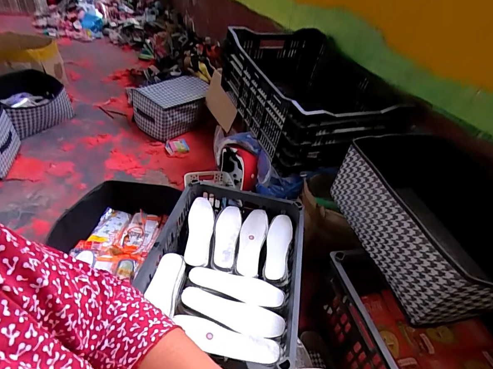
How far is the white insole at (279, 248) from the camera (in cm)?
80.0
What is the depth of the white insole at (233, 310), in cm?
65.7
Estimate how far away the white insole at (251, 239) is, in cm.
81.5
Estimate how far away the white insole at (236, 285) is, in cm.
71.6
